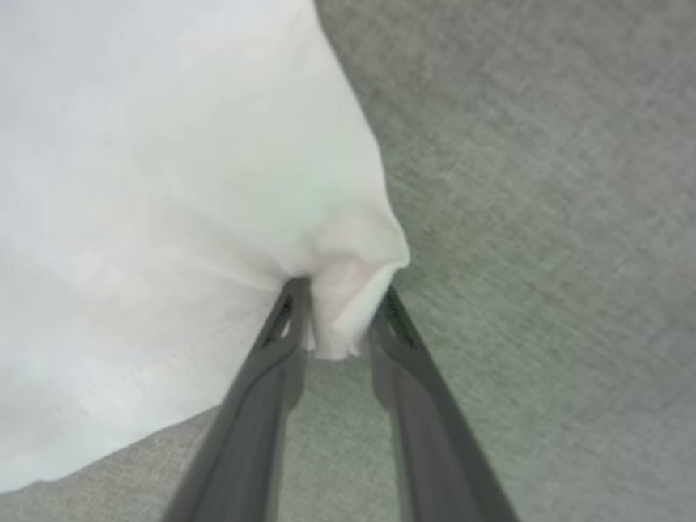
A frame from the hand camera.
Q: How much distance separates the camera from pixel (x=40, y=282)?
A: 81 mm
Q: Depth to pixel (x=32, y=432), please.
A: 102 mm
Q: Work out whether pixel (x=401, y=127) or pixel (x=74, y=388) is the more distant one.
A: pixel (x=74, y=388)
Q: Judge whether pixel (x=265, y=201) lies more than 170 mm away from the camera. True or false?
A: false
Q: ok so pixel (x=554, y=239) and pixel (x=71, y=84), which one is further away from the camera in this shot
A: pixel (x=554, y=239)
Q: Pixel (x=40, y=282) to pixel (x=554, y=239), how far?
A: 111 mm
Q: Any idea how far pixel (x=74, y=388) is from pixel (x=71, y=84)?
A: 72 mm
